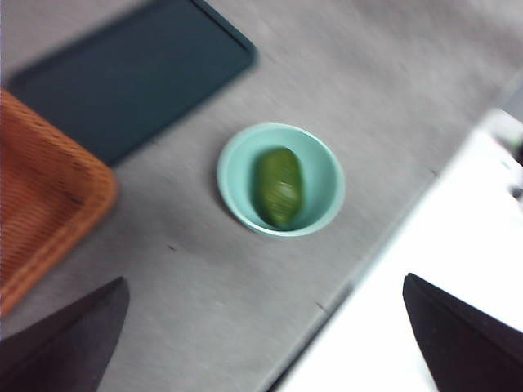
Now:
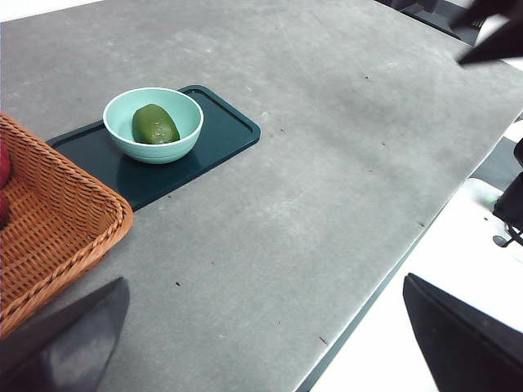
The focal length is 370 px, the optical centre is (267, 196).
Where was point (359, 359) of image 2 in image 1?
[354, 322]
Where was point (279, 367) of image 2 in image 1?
[275, 332]
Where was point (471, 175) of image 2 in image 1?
[496, 107]
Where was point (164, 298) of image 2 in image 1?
[158, 265]
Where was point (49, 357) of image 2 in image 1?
on the gripper
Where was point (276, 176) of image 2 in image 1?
[276, 115]
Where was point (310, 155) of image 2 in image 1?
[315, 85]
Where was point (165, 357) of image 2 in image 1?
[163, 326]
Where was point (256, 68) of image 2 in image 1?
out of view
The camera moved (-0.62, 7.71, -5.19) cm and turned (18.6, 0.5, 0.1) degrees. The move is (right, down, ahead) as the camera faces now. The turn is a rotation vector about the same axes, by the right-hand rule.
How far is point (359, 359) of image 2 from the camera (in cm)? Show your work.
In image 1: (354, 322)
Lens distortion: small
With the camera's turn undone = (354, 322) rotated by (-18.6, -0.5, -0.1) degrees = (367, 478)
Parallax in y = 478 - 359 = 119 px
Pixels from centre = 478 - 196 = 282 px
Depth = (focal length × move down - pixels from centre × move ahead) / parallax = (370 × 7.71 - 282 × (-5.19)) / 119 = (2852.7 - (-1463.58)) / 119 = 4316.28 / 119 = 36.3 cm
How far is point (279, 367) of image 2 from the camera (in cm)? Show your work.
In image 1: (275, 332)
Lens distortion: small
With the camera's turn undone = (275, 332) rotated by (-18.6, -0.5, -0.1) degrees = (273, 493)
Parallax in y = 493 - 367 = 126 px
Pixels from centre = 493 - 196 = 297 px
Depth = (focal length × move down - pixels from centre × move ahead) / parallax = (370 × 7.71 - 297 × (-5.19)) / 126 = (2852.7 - (-1541.43)) / 126 = 4394.13 / 126 = 34.9 cm
